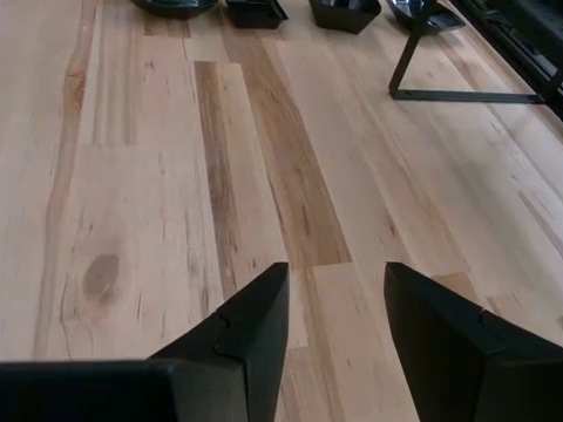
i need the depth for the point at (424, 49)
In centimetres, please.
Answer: 46.9 centimetres
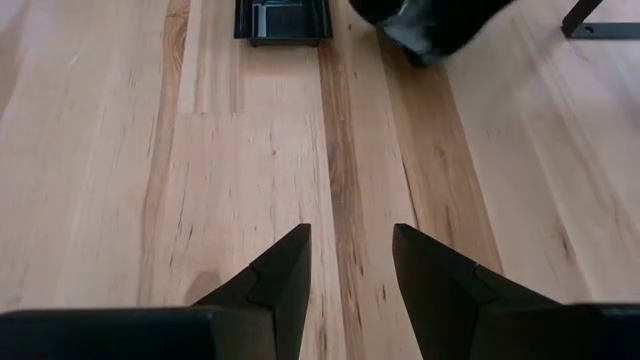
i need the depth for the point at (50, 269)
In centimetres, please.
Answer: 15.2 centimetres
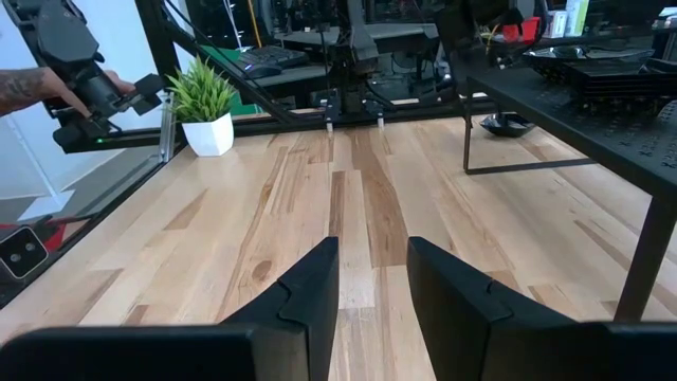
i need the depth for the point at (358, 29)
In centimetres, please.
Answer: 64.5 centimetres
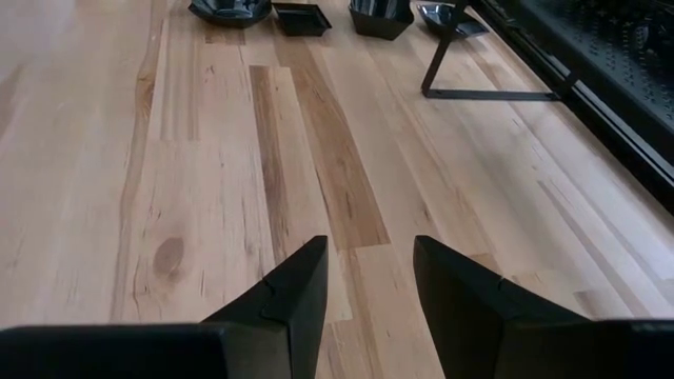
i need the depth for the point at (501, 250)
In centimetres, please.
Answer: 28.2 centimetres
